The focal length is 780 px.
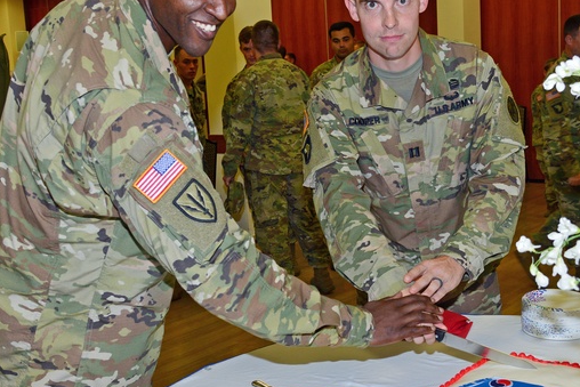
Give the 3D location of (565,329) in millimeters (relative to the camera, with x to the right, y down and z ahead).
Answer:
(594, 293, 1619)

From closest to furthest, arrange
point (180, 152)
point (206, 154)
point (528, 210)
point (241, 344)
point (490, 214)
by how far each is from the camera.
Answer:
1. point (180, 152)
2. point (490, 214)
3. point (241, 344)
4. point (206, 154)
5. point (528, 210)

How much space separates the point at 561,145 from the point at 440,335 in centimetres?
380

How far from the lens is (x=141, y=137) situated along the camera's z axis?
1206 mm

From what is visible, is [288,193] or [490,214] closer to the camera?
[490,214]

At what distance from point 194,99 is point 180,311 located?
187cm

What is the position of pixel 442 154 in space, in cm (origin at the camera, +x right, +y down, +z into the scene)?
(40, -10, 202)

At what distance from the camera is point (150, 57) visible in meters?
1.33

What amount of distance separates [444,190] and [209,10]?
36.4 inches

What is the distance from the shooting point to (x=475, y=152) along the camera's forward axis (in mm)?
2023

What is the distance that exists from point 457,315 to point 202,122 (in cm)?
503

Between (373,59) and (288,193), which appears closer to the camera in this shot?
(373,59)

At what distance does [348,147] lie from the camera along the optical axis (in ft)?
6.68

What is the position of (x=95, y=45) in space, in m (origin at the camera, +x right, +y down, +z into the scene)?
(-0.31, -0.24, 1.29)

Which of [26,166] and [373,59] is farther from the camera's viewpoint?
[373,59]

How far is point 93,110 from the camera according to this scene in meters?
1.24

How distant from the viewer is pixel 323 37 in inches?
412

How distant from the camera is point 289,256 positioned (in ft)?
17.8

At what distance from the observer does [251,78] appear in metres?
5.09

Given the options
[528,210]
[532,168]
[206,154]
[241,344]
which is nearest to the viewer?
[241,344]

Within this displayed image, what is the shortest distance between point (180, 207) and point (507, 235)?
916 mm

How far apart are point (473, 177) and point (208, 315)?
118 inches

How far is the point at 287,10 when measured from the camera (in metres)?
10.9
